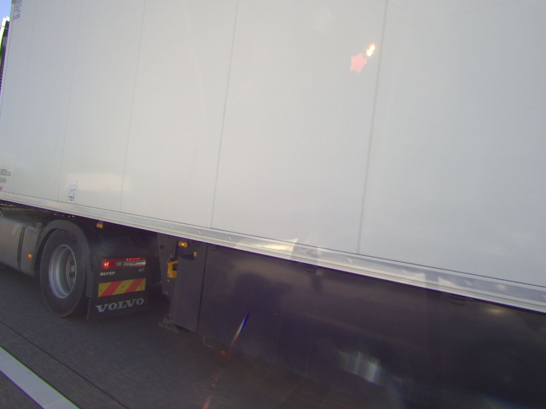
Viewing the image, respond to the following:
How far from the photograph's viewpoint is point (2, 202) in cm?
495

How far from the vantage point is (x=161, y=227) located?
2937 mm

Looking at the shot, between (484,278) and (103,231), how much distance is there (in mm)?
4811

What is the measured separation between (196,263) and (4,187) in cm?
365

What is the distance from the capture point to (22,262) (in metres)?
4.61

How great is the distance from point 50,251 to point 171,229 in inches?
93.6

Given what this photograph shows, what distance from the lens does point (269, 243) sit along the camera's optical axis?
233cm

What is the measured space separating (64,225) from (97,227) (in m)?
0.40

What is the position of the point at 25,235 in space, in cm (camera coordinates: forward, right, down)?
(460, -327, 39)

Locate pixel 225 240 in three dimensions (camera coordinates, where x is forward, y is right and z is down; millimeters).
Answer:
(2532, -353, 262)

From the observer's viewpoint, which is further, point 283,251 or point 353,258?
point 283,251

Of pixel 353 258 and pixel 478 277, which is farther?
pixel 353 258

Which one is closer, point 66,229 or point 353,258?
point 353,258

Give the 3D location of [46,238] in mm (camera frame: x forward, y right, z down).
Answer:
(4279, -2792, 405)

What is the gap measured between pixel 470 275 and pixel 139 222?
2.65 metres

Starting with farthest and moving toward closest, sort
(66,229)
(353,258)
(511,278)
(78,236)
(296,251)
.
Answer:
(66,229) → (78,236) → (296,251) → (353,258) → (511,278)

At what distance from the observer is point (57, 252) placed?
4.08 metres

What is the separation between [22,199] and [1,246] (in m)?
1.19

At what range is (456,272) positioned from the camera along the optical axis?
1717mm

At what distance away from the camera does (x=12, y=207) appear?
4.56 meters

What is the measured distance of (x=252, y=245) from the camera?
2.38m

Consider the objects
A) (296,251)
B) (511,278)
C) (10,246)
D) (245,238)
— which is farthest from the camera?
(10,246)

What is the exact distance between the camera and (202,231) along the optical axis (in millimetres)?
2683
